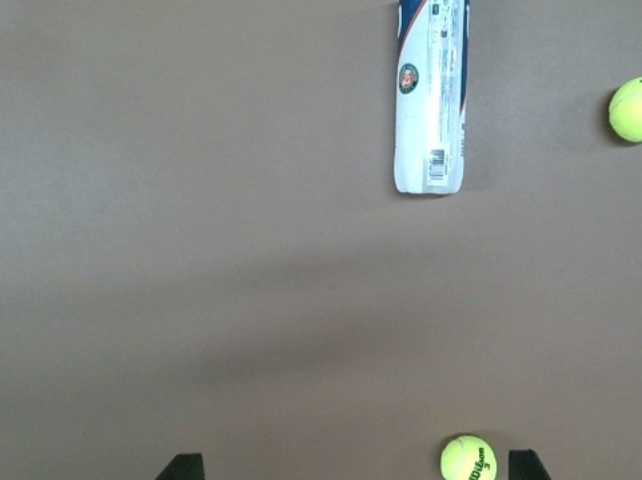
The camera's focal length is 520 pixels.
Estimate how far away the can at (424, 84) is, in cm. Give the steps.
Actual span ≈ 7.1 cm
Opposite edges: (396, 83), (465, 86)
Apparent span = sqrt((465 - 396)^2 + (86 - 83)^2) = 69 px
Distance = focal length * actual span / apparent span = 520 * 7.1 / 69 = 53.5 cm
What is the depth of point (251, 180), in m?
0.610
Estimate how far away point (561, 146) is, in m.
0.589
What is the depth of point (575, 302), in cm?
62.4
